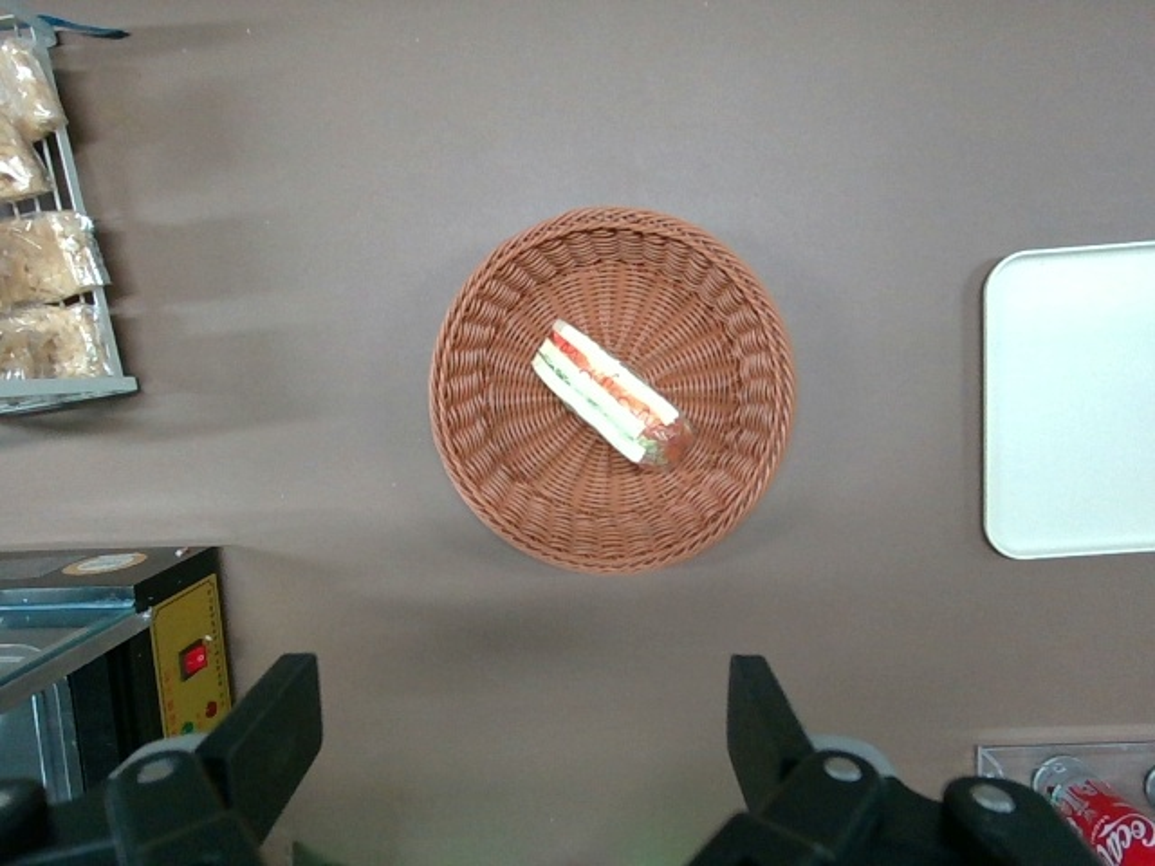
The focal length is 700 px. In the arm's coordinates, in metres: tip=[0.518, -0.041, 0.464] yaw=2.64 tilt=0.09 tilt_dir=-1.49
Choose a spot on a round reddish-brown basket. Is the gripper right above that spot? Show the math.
Round reddish-brown basket: pixel (488, 453)
Spot straight below the gripper: (591, 454)
Offset right in the image ≈ -0.089 m
Offset up in the image ≈ 0.004 m
Image right, in the arm's axes = (cos(yaw), sin(yaw)) = (cos(2.64), sin(2.64)) = (-0.877, 0.481)
Image up, in the arm's axes = (-sin(yaw), cos(yaw)) = (-0.481, -0.877)
Move = offset right · image right + offset up · image up = -0.089 · (-0.877, 0.481) + 0.004 · (-0.481, -0.877) = (0.076, -0.046) m
Target = tip + move = (0.518, -0.041) + (0.076, -0.046) = (0.594, -0.087) m
Distance to move = √(0.076² + (-0.046)²) = 0.089 m
Lined up (within 0.02 m)? 0.089 ≥ 0.02, so no
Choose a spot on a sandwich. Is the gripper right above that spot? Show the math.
Sandwich: pixel (609, 394)
Spot straight below the gripper: (591, 454)
Offset right in the image ≈ 0.017 m
Offset up in the image ≈ 0.055 m
Image right, in the arm's axes = (cos(yaw), sin(yaw)) = (cos(2.64), sin(2.64)) = (-0.877, 0.481)
Image up, in the arm's axes = (-sin(yaw), cos(yaw)) = (-0.481, -0.877)
Move = offset right · image right + offset up · image up = 0.017 · (-0.877, 0.481) + 0.055 · (-0.481, -0.877) = (-0.041, -0.040) m
Target = tip + move = (0.518, -0.041) + (-0.041, -0.040) = (0.477, -0.081) m
Distance to move = √((-0.041)² + (-0.040)²) = 0.057 m
Lined up (within 0.02 m)? 0.057 ≥ 0.02, so no
